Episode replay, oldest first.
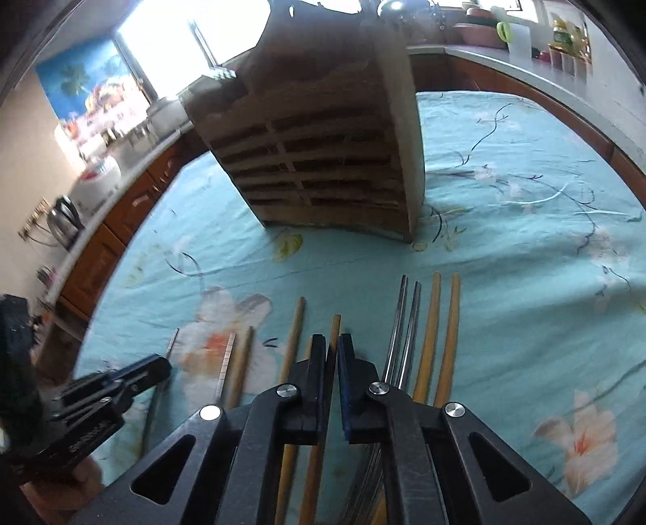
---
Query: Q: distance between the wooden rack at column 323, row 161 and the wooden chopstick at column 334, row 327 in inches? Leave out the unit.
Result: 3.9
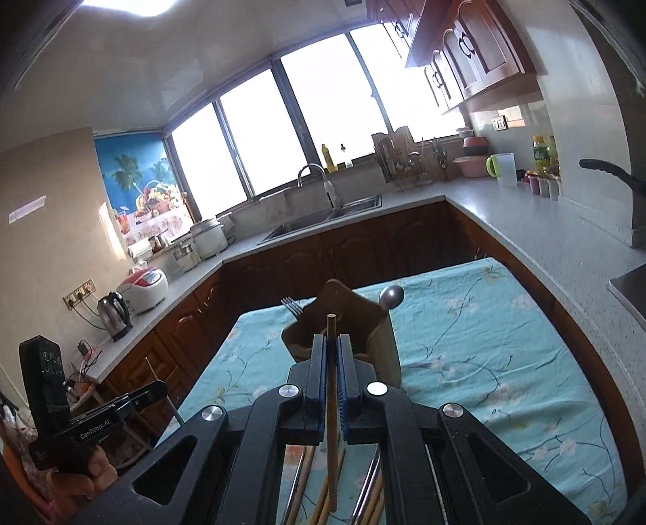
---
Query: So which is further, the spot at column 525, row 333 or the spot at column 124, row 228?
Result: spot at column 124, row 228
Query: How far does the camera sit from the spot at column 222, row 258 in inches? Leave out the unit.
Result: 63.6
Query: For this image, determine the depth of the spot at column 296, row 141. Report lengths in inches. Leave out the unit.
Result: 71.5
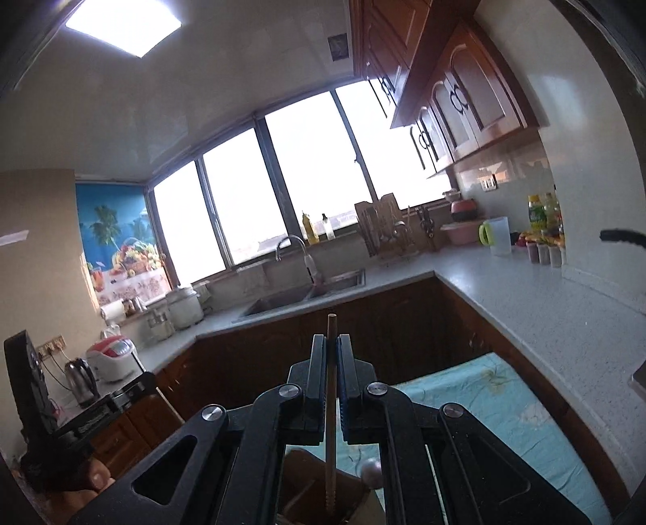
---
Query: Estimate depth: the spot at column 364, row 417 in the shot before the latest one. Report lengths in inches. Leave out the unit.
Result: 2.7
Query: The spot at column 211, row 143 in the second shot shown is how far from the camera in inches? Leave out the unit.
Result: 75.3
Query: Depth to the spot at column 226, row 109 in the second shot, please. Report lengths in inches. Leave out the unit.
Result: 69.1
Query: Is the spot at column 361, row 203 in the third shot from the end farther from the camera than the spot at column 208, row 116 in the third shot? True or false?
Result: False.
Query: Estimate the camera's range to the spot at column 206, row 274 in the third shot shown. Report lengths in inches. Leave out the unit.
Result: 81.8
